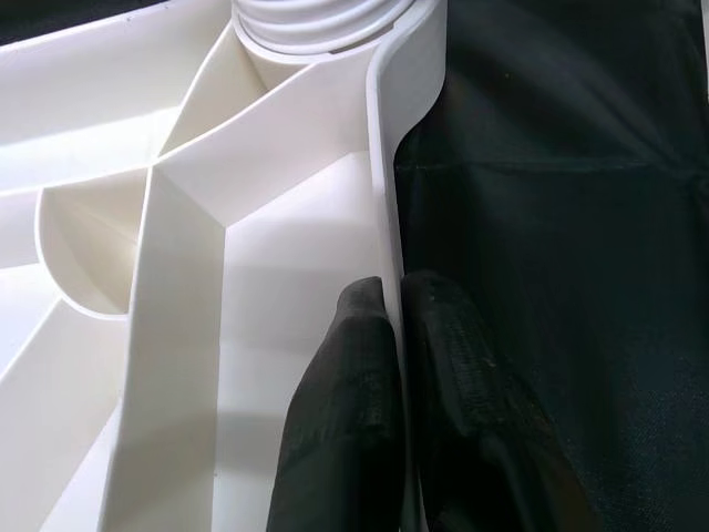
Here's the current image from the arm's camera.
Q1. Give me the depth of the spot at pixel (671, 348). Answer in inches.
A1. 3.9in

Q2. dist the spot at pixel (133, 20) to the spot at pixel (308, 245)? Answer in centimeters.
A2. 9.7cm

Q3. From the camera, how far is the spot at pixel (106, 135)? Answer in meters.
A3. 0.189m

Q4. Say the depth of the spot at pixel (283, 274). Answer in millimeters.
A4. 137mm

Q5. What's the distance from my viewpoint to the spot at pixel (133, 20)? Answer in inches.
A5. 5.8in

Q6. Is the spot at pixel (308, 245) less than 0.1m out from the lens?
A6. no

